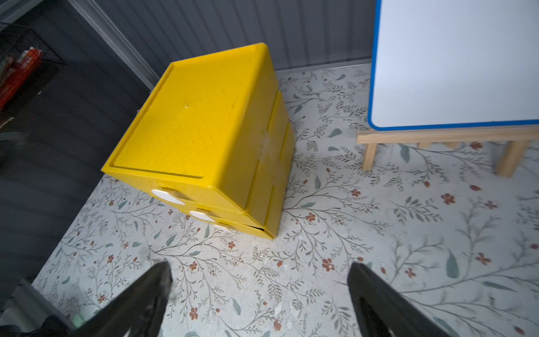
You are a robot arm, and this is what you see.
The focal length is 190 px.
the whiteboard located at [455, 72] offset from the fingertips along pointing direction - 18 centimetres
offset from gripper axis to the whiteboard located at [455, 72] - right by 23 centimetres, up by 8 centimetres
